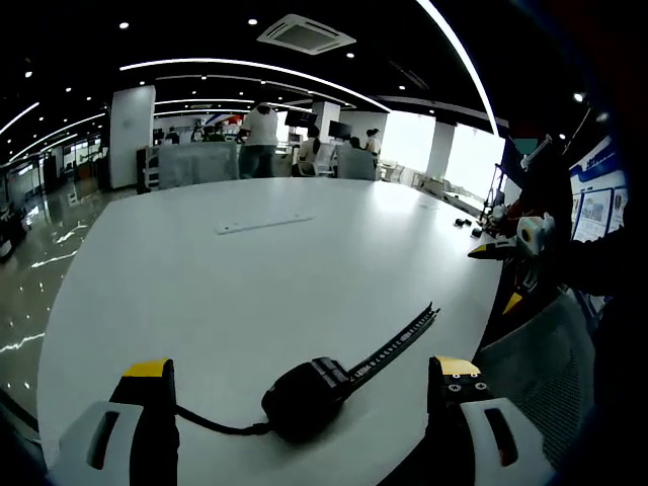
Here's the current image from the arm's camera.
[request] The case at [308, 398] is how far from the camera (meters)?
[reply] 0.146 m.
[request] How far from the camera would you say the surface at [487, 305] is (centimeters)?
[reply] About 38.0 cm from the camera.
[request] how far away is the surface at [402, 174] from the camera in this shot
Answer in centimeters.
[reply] Approximately 492.7 cm.
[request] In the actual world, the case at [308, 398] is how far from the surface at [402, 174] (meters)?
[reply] 5.744 m
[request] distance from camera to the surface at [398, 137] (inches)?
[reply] The depth is 213.7 in.
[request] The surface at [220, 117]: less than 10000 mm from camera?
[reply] Yes.
